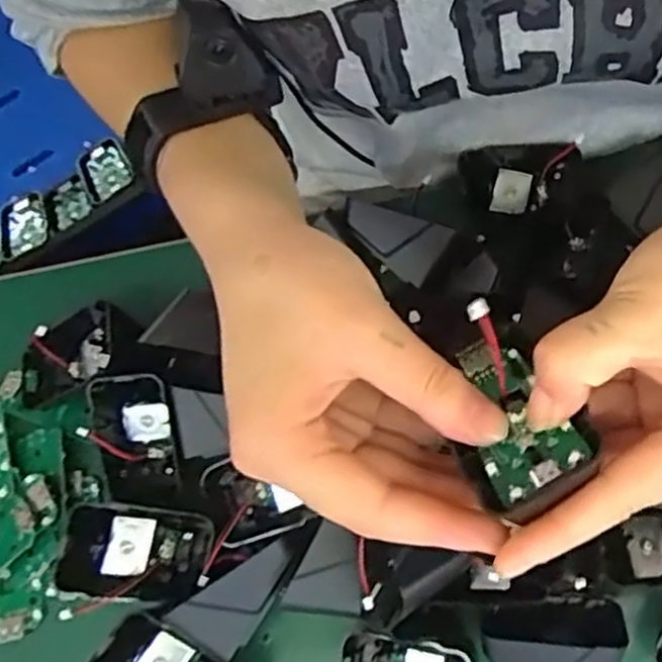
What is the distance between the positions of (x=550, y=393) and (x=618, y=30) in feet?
0.470

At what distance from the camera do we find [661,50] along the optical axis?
25.4 centimetres

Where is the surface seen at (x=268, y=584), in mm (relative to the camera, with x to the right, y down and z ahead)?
(-24, 122, 380)

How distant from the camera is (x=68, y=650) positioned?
1.454 ft

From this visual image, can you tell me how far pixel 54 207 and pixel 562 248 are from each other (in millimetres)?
528

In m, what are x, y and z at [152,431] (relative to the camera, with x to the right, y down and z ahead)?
(-0.088, 0.052, 0.431)

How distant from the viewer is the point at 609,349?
0.211m

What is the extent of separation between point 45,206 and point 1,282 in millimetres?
275

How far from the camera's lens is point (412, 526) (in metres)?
0.230

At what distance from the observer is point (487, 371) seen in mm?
255

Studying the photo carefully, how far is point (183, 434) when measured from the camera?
40.5 cm

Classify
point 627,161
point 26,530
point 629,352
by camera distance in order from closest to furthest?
point 629,352 < point 627,161 < point 26,530

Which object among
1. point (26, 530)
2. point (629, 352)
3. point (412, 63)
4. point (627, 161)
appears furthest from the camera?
point (26, 530)

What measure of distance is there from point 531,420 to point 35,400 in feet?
1.020

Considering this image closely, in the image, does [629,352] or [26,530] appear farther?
[26,530]

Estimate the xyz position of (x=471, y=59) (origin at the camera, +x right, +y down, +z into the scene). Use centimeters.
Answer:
(5.7, -10.8, 27.0)

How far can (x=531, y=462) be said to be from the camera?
0.225 metres

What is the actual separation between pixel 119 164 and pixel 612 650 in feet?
1.955

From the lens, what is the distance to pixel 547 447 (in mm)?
225

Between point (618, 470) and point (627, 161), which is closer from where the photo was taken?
point (618, 470)

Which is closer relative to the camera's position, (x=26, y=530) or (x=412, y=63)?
(x=412, y=63)

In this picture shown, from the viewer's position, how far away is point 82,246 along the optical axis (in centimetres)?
67.0

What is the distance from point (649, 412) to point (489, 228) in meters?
0.166
